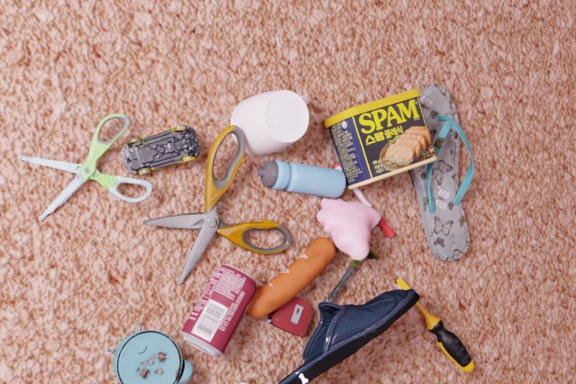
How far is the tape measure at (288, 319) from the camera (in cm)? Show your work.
Edge pixels: (268, 316), (307, 332)
Physical size across the view ≈ 5.9 cm
Size in the image = √((307 - 268)² + (332 - 316)²) = 42 px
Focal length ≈ 820 px
Distance from the camera = focal length · physical size / size in the image = 820 · 5.9 / 42 = 115.2 cm
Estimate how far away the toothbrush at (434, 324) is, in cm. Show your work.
Edge pixels: (395, 281), (473, 369)
Physical size across the view ≈ 18.1 cm
Size in the image = √((473 - 395)² + (369 - 281)²) = 118 px
Distance from the camera = focal length · physical size / size in the image = 820 · 18.1 / 118 = 125.8 cm
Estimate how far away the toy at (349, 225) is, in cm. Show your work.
Edge pixels: (316, 215), (370, 234)
Physical size across the view ≈ 8.2 cm
Size in the image = √((370 - 316)² + (234 - 215)²) = 57 px
Distance from the camera = focal length · physical size / size in the image = 820 · 8.2 / 57 = 118.0 cm
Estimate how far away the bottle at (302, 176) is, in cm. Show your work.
Edge pixels: (258, 171), (345, 185)
Physical size across the view ≈ 12.4 cm
Size in the image = √((345 - 258)² + (185 - 171)²) = 88 px
Distance from the camera = focal length · physical size / size in the image = 820 · 12.4 / 88 = 115.5 cm
